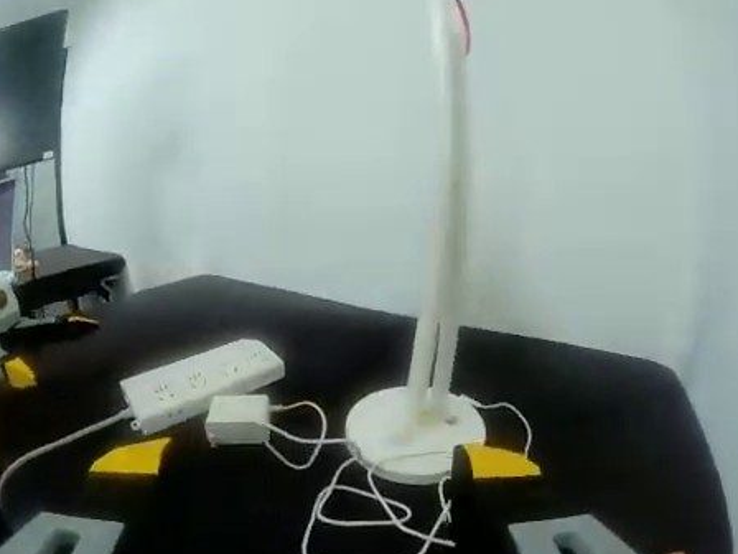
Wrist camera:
[request] Pixel (111,169) or pixel (587,320): which one is nearer the camera? Answer in JSON.
[reply] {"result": "pixel (587,320)"}
[request] distance camera pixel (572,330)
In centimetres, please. Answer in JSON.
[reply] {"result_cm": 53.9}
[request] How far does the camera sit from pixel (238,411) (centimetres)? Answer in JSON.
[reply] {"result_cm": 31.8}
